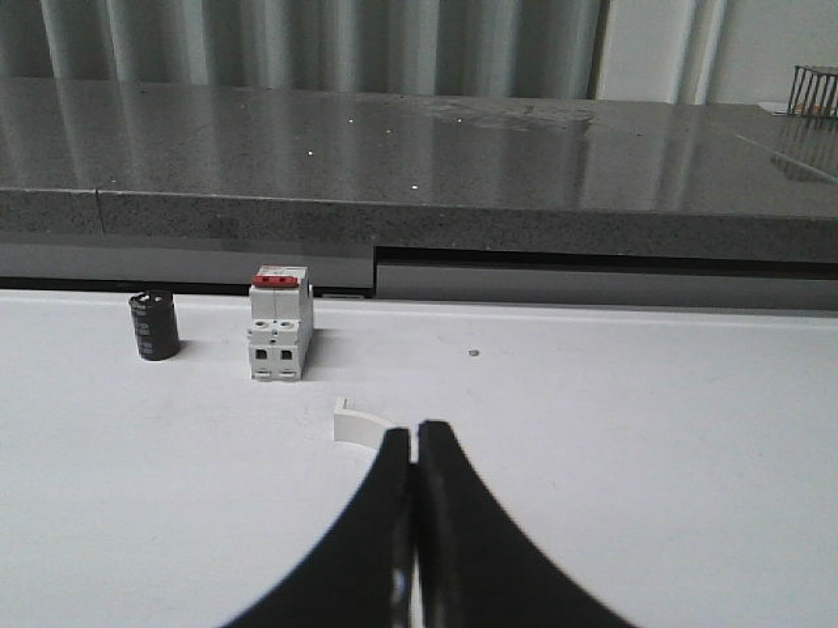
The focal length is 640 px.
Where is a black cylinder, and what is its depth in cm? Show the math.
Pixel: (152, 306)
Endpoints: (148, 290), (162, 358)
Size in pixels = √((162 − 148)² + (358 − 290)²) = 69 px
Physical size ≈ 5.2 cm
Distance from the camera = focal length × physical size ÷ size in pixels = 640 × 5.2 ÷ 69 = 48.2 cm
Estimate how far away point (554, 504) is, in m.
0.367
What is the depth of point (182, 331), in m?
0.530
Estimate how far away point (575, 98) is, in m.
1.077
